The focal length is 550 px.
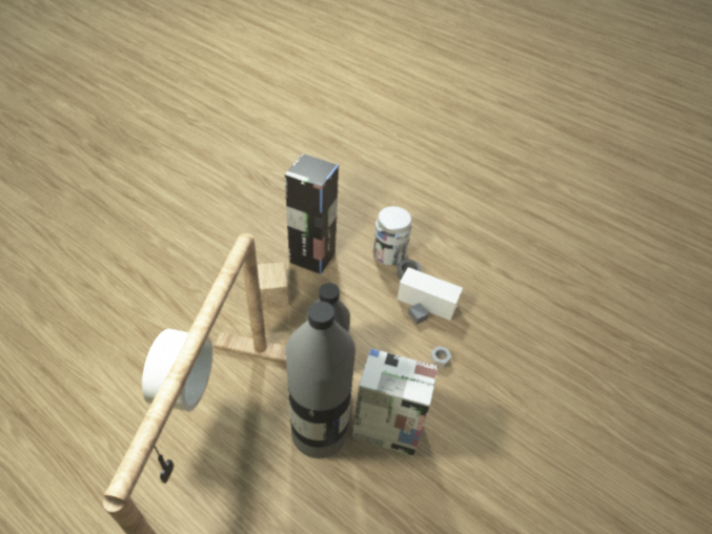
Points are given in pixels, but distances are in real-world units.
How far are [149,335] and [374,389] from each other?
1.487 ft

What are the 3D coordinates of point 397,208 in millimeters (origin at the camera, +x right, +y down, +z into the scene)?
(81, -114, 1071)

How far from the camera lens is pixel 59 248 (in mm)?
1092

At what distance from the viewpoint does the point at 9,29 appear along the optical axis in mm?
1669

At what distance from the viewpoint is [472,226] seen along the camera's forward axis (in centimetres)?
120.2

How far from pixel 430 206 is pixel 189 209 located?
529 millimetres

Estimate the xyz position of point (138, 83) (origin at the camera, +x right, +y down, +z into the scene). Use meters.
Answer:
(-0.594, -0.501, 1.511)

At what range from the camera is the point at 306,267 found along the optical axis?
108.6cm

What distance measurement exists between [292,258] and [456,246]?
347mm

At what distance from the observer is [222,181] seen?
1256 mm

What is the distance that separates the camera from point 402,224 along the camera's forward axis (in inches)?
41.03

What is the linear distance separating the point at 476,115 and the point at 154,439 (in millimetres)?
1240

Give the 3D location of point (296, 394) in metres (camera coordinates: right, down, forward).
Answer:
(-0.078, 0.166, 0.713)

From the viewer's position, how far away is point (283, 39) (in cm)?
173.0

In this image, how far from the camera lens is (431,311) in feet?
3.385

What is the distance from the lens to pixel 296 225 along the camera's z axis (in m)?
1.013

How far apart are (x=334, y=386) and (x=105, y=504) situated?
0.911 ft
